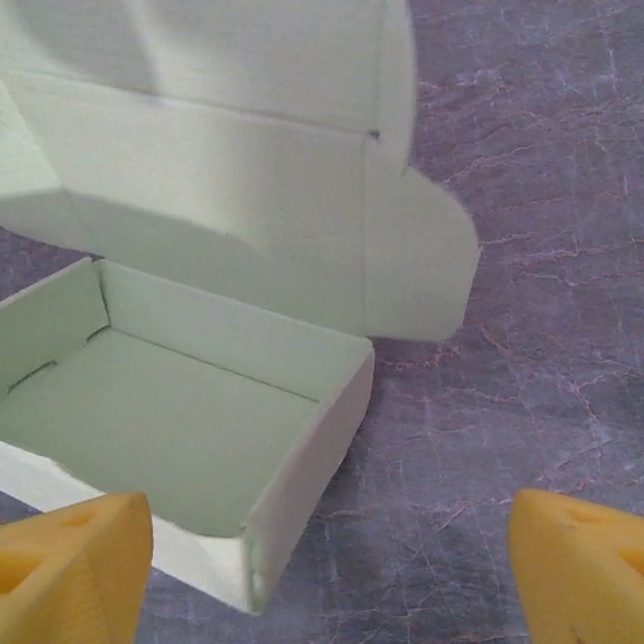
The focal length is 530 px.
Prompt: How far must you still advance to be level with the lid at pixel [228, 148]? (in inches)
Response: about 4.0 in

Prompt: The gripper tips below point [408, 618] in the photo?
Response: no

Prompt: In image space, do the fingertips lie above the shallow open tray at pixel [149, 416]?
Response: no

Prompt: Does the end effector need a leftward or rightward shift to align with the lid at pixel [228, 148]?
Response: left

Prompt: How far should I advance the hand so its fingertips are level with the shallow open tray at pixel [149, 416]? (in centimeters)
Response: about 12.5 cm

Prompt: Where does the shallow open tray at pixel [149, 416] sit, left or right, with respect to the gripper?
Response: left

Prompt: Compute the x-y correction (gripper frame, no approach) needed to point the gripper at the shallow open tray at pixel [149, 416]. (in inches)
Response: left by 3.2 in, down by 2.8 in

